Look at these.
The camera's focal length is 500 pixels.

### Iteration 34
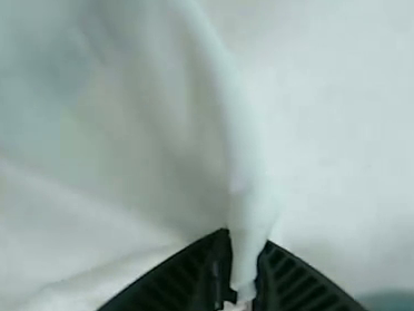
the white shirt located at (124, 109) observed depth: 181 mm
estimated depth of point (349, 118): 181 mm
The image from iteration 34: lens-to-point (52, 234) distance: 197 mm

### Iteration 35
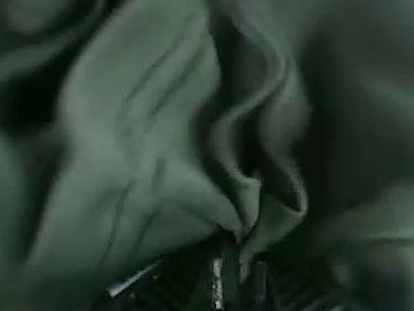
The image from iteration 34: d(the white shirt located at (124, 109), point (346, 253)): 103 mm
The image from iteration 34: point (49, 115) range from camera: 184 mm
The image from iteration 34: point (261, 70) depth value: 177 mm
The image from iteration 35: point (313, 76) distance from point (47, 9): 68 mm
